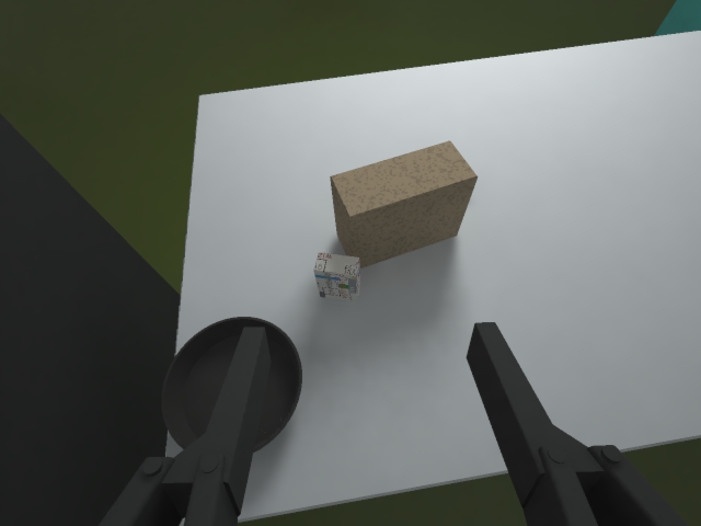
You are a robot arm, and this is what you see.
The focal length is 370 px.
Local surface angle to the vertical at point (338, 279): 0°
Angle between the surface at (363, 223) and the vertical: 0°
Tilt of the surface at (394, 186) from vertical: 90°
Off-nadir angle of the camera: 31°
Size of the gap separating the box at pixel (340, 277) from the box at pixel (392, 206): 1.4 centimetres
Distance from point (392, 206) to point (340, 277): 7.6 centimetres
